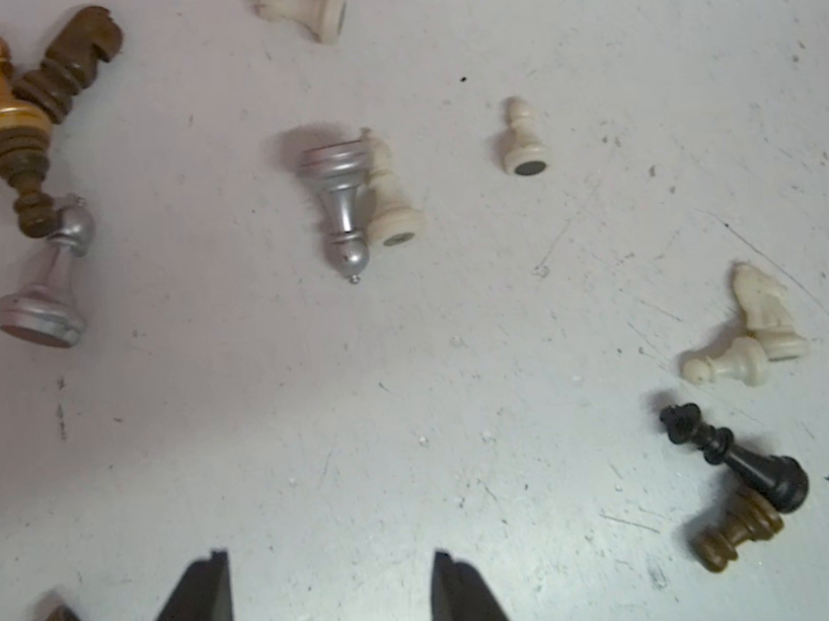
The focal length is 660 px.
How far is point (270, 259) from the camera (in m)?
0.217
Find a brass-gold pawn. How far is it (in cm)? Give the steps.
Pixel: (752, 520)
Opposite edges: (703, 564), (767, 501)
Size in the image = √((767 − 703)² + (564 − 501)²) = 90 px
Real size ≈ 2.8 cm
Depth = focal length × real size / size in the image = 660 × 2.8 / 90 = 20.5 cm
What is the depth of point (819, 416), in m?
0.232
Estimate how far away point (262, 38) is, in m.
0.229
